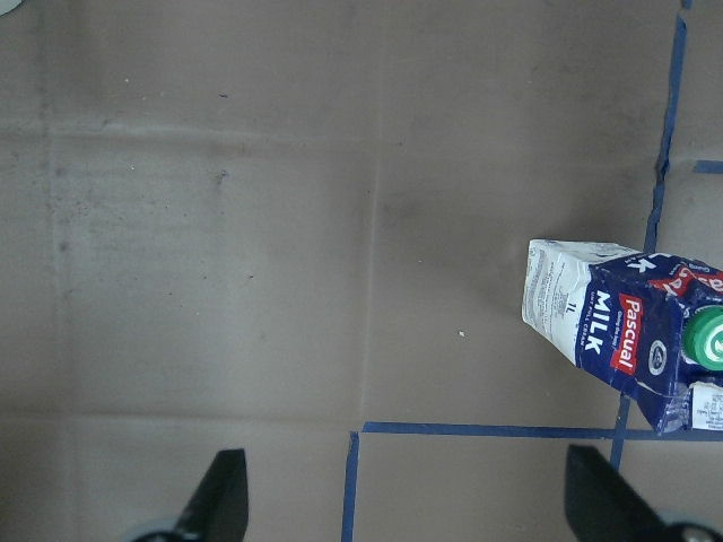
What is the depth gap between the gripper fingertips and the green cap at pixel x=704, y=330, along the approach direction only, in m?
0.096 m
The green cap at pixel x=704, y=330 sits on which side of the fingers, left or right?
right
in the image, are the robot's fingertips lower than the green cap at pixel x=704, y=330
yes
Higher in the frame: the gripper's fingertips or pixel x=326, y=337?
pixel x=326, y=337
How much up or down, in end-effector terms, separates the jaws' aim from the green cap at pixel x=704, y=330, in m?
up 0.020 m
